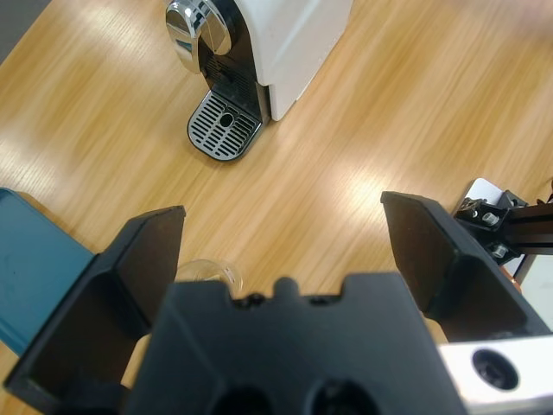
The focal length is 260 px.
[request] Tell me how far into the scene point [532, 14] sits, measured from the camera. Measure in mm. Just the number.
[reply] 376
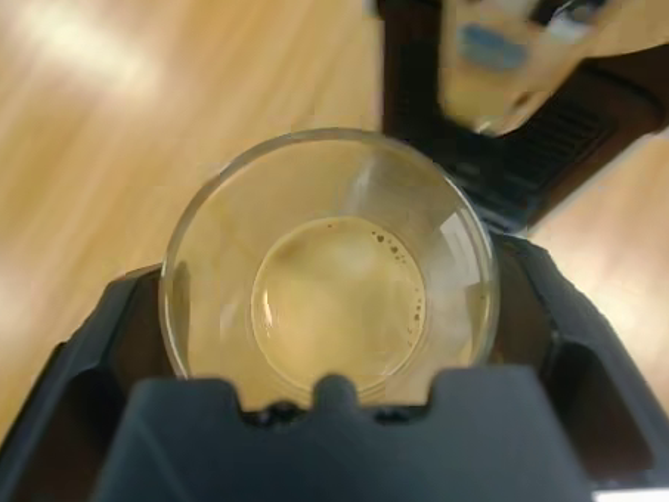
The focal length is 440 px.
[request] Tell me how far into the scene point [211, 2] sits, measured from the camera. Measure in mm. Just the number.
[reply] 288
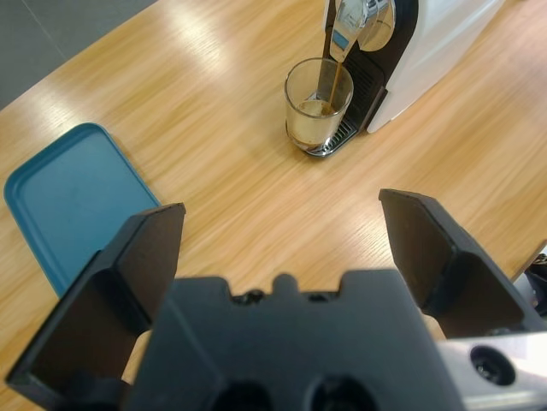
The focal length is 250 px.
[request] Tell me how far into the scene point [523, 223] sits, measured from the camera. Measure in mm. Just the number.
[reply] 346
